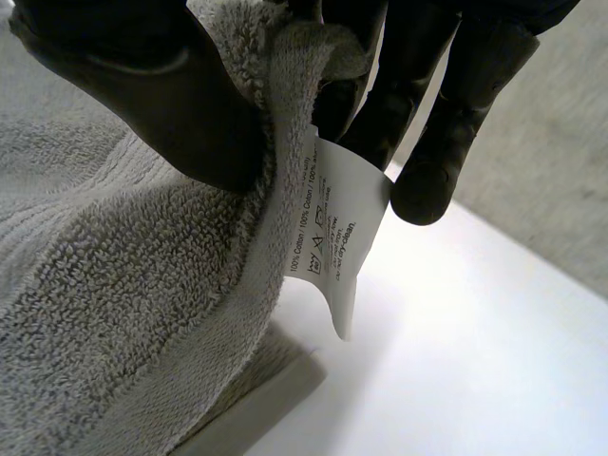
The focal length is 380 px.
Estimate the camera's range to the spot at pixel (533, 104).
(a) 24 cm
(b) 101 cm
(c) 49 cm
c
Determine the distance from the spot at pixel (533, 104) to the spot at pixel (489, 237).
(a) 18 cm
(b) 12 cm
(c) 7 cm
a
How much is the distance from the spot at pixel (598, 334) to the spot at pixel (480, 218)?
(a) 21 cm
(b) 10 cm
a
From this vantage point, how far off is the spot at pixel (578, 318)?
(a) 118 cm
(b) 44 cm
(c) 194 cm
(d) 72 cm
b
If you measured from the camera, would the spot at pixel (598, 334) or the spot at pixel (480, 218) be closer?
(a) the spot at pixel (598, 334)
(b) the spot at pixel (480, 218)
a
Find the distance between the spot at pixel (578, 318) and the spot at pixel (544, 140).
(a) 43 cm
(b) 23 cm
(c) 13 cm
b
